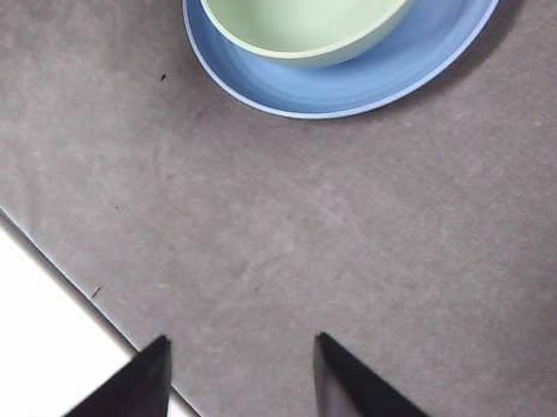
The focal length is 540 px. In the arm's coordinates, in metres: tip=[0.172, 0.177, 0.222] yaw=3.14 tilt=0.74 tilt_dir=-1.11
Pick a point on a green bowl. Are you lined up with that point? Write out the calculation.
Green bowl: at (304, 0)
Where the gripper would land if it went straight down: (373, 368)
Offset right in the image ≈ -0.029 m
Offset up in the image ≈ 0.232 m
Image right, in the arm's axes = (cos(yaw), sin(yaw)) = (cos(3.14), sin(3.14)) = (-1.000, 0.002)
Image up, in the arm's axes = (-sin(yaw), cos(yaw)) = (-0.002, -1.000)
Move = offset right × image right + offset up × image up = -0.029 × (-1.000, 0.002) + 0.232 × (-0.002, -1.000) = (0.029, -0.232) m
Goal = tip + move = (0.172, 0.177) + (0.029, -0.232) = (0.201, -0.055) m
Length of the move = √(0.029² + (-0.232)²) = 0.234 m
Lined up (within 0.02 m)? 0.234 ≥ 0.02, so no
